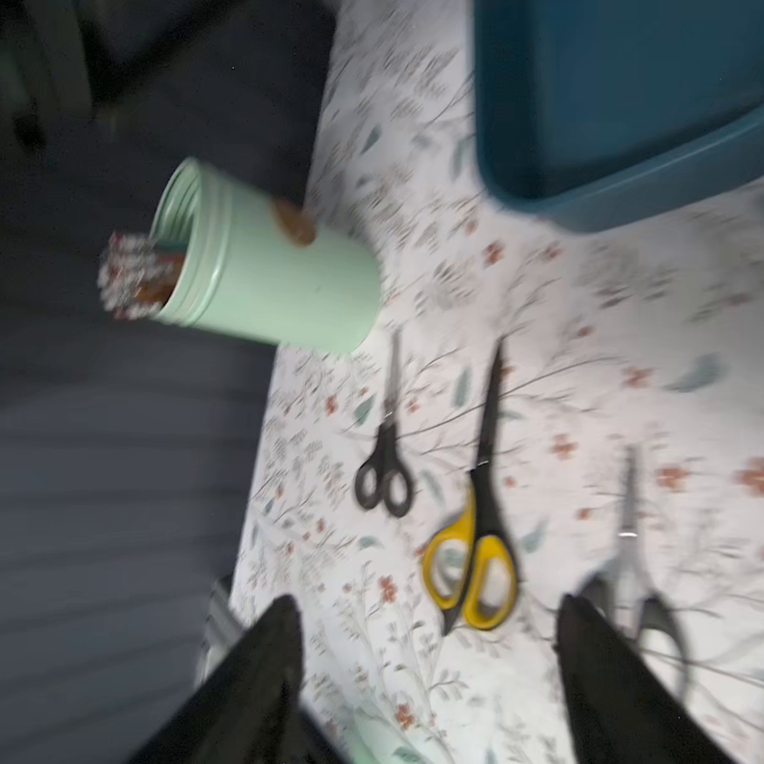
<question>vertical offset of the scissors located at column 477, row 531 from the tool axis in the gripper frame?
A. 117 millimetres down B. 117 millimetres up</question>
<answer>A. 117 millimetres down</answer>
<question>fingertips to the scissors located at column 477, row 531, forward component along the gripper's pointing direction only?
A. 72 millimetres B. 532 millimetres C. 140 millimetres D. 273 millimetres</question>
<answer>C. 140 millimetres</answer>
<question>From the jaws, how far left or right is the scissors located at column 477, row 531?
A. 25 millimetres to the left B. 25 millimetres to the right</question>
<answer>B. 25 millimetres to the right</answer>
